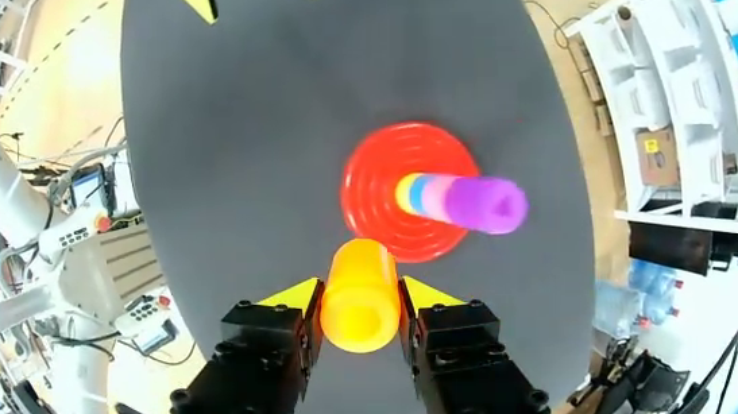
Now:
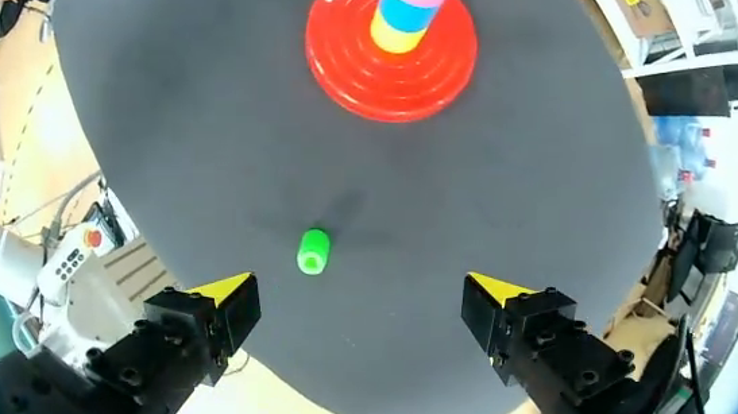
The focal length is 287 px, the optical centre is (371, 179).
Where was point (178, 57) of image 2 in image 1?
[234, 125]
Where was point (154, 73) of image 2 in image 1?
[208, 126]
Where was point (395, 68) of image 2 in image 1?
[404, 222]
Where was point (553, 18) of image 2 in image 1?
[551, 198]
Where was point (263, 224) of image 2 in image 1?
[263, 289]
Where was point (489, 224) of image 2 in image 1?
hidden
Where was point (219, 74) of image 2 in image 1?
[265, 162]
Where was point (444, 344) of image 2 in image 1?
[365, 411]
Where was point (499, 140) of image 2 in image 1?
[460, 289]
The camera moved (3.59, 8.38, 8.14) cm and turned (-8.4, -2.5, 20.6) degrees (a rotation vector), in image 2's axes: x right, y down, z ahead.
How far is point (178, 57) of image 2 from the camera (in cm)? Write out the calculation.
Match in image 1: (234, 125)
Lens distortion: too large to triangulate
Depth ≈ 24.5 cm
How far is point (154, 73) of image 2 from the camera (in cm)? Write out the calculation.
Match in image 1: (208, 126)
Lens distortion: too large to triangulate
Depth ≈ 24.3 cm
